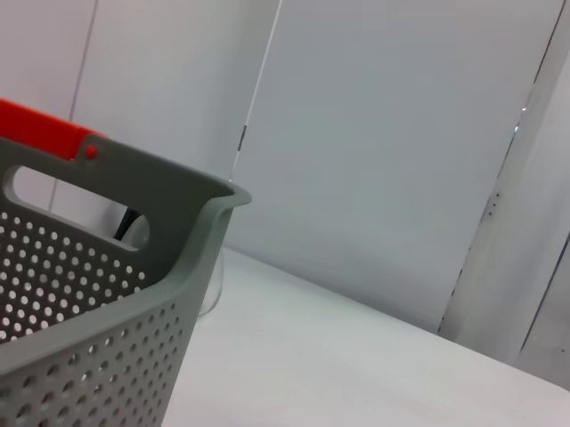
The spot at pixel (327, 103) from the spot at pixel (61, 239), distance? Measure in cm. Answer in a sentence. Measured point to point, the spot at pixel (327, 103) and the spot at pixel (61, 239) are 54.8 cm apart.
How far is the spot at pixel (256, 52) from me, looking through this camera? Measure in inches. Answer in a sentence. The spot at pixel (256, 52) is at a depth of 33.4 in.
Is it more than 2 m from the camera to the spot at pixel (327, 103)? no
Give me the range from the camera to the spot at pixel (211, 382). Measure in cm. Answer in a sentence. The camera sees the spot at pixel (211, 382) at a depth of 47.0 cm.
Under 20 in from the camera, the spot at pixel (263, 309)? no
